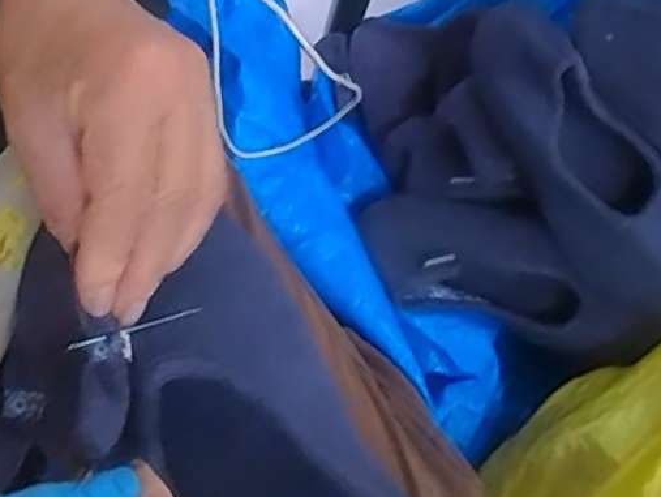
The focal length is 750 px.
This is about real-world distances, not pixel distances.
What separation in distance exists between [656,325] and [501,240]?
0.452 ft

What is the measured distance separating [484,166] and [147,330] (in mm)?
358

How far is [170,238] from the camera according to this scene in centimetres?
26.0

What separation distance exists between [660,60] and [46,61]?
1.255 ft

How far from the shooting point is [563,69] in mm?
475

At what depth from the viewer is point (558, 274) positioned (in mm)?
582

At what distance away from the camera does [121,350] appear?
26.9 centimetres

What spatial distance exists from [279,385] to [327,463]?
0.031 meters

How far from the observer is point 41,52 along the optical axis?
242 mm

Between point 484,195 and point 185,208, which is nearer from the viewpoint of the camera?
point 185,208

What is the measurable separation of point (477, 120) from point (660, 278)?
0.174 meters

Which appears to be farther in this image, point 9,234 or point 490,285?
point 490,285

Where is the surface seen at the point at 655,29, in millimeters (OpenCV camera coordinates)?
(196, -135, 463)

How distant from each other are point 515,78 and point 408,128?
10.9 cm

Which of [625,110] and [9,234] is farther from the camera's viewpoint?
[625,110]

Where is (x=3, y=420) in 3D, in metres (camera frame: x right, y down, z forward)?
(-0.132, 0.068, 0.303)

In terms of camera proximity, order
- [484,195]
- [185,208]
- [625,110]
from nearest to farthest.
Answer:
[185,208] → [625,110] → [484,195]

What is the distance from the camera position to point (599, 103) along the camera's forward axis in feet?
1.691

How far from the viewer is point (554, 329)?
2.012 feet

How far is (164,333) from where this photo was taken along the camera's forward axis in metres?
0.274

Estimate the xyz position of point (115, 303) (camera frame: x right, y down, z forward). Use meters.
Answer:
(-0.076, 0.019, 0.263)

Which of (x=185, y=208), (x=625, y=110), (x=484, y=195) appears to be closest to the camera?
(x=185, y=208)

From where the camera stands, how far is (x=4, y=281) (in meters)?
0.284
